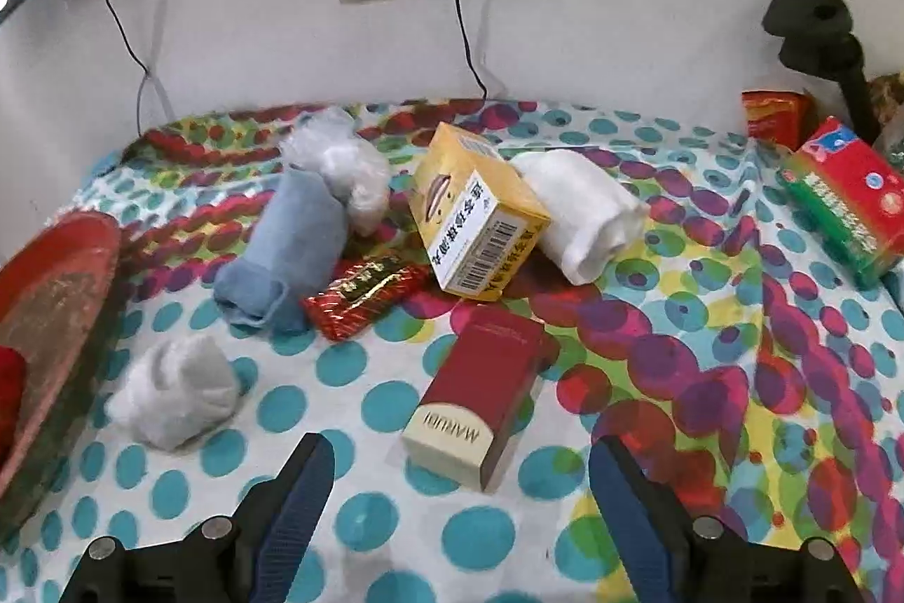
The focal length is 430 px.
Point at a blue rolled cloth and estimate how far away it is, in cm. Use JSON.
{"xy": [287, 252], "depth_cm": 19.4}
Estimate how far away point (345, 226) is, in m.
0.215
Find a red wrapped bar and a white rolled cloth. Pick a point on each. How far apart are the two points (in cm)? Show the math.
Red wrapped bar: pixel (364, 294), depth: about 19.5 cm
White rolled cloth: pixel (581, 209), depth: about 18.4 cm
Gap across the image: about 10.6 cm
Depth gap = 19.5 - 18.4 = 1.1 cm
Distance = sqrt(gap across the image^2 + depth gap^2) = sqrt(10.6^2 + 1.1^2) = 10.7 cm
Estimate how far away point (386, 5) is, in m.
0.285
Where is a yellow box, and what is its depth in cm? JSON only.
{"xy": [476, 209], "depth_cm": 17.6}
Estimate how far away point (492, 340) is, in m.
0.157
